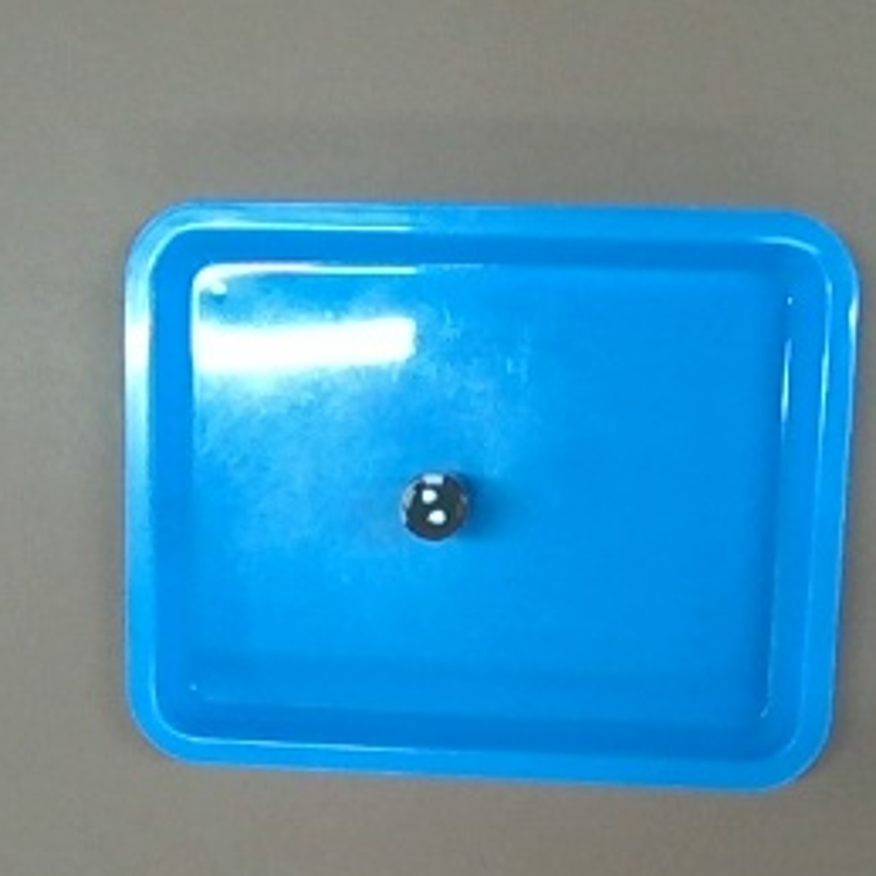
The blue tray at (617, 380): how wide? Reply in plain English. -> Maybe 33.3 centimetres.
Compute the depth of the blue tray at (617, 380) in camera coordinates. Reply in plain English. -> It's 62.4 centimetres away.
